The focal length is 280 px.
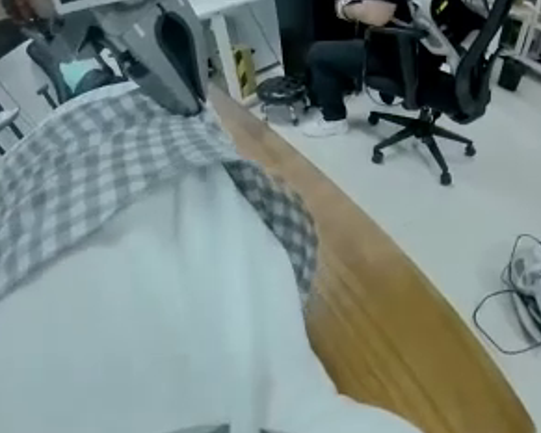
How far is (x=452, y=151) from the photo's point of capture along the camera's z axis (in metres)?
1.593

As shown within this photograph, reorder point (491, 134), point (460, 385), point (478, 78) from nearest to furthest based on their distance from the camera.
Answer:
point (460, 385)
point (478, 78)
point (491, 134)

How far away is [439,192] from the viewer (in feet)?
4.550

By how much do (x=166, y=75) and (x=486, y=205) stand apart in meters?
1.613

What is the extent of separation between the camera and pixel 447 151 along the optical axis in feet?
5.244

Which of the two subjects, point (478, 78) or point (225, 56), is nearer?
point (478, 78)

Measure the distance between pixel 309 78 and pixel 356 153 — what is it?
60.3 centimetres

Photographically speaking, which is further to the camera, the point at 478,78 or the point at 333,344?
the point at 478,78

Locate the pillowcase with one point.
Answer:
(103, 170)

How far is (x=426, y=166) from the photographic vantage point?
152.3 centimetres

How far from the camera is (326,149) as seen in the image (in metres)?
1.701

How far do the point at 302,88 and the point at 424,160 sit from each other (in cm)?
87.3

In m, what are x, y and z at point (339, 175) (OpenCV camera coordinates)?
(0.367, -0.225, 1.535)

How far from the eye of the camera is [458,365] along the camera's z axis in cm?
23.9

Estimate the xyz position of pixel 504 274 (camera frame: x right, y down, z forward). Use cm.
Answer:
(103.0, 19.4, 103.4)

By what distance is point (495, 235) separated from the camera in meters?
1.179

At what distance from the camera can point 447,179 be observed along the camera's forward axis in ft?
4.589

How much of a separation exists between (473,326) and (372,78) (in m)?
1.211
